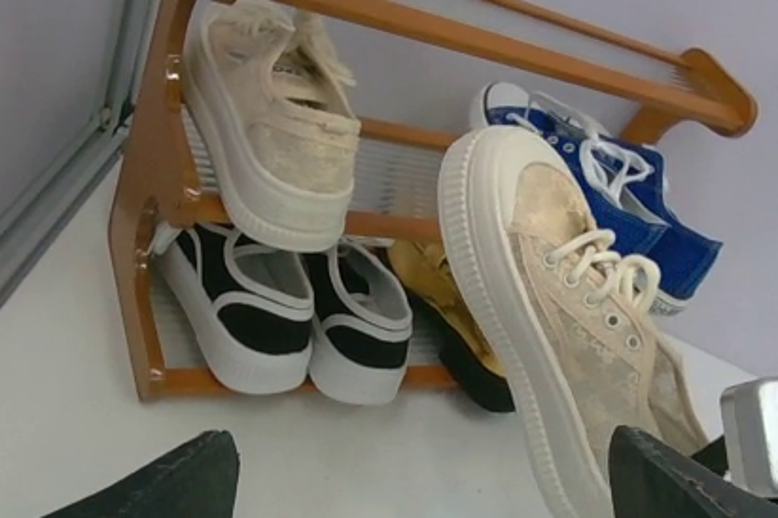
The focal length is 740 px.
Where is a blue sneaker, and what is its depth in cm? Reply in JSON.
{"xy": [619, 172], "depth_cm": 60.6}
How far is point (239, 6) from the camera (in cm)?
47.1
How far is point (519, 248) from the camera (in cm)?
40.9
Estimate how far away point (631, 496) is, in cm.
13.4
